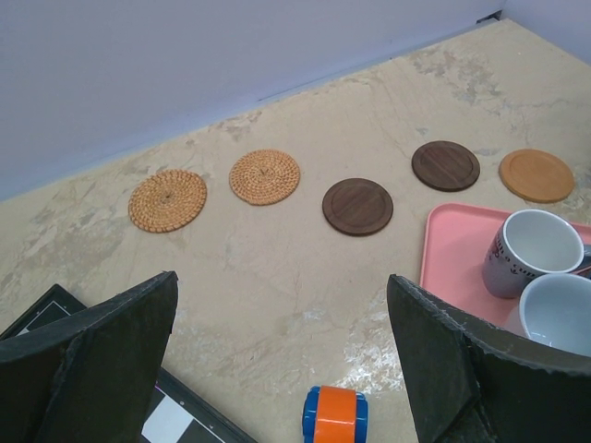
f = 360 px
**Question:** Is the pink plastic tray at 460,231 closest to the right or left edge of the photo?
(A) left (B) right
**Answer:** B

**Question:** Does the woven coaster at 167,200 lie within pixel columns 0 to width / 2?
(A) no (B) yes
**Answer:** B

